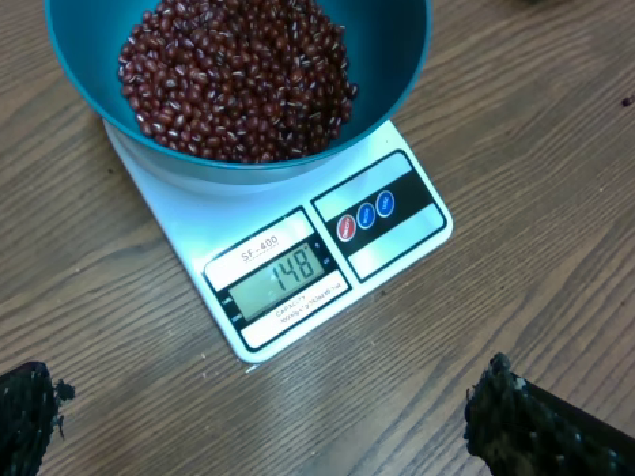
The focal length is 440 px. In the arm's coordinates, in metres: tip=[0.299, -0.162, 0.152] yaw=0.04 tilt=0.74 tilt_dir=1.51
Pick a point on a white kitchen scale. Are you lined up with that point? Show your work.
White kitchen scale: at (290, 245)
Going straight down, the gripper lands at: (244, 371)
Offset right in the image ≈ 0.024 m
Offset up in the image ≈ 0.069 m
Image right, in the arm's axes = (cos(yaw), sin(yaw)) = (cos(0.04), sin(0.04)) = (0.999, 0.040)
Image up, in the arm's axes = (-sin(yaw), cos(yaw)) = (-0.040, 0.999)
Move = offset right × image right + offset up × image up = 0.024 × (0.999, 0.040) + 0.069 × (-0.040, 0.999) = (0.021, 0.070) m
New position = tip + move = (0.299, -0.162) + (0.021, 0.070) = (0.320, -0.092) m
Distance to move = √(0.021² + 0.070²) = 0.073 m
Lined up (within 0.02 m)? 0.073 ≥ 0.02, so no
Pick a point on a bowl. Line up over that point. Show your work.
Bowl: at (94, 12)
Going straight down, the gripper lands at: (244, 371)
Offset right in the image ≈ -0.080 m
Offset up in the image ≈ 0.169 m
Image right, in the arm's axes = (cos(yaw), sin(yaw)) = (cos(0.04), sin(0.04)) = (0.999, 0.040)
Image up, in the arm's axes = (-sin(yaw), cos(yaw)) = (-0.040, 0.999)
Move = offset right × image right + offset up × image up = -0.080 × (0.999, 0.040) + 0.169 × (-0.040, 0.999) = (-0.087, 0.166) m
New position = tip + move = (0.299, -0.162) + (-0.087, 0.166) = (0.212, 0.004) m
Distance to move = √((-0.087)² + 0.166²) = 0.187 m
Lined up to begin with (within 0.02 m)? 0.187 ≥ 0.02, so no
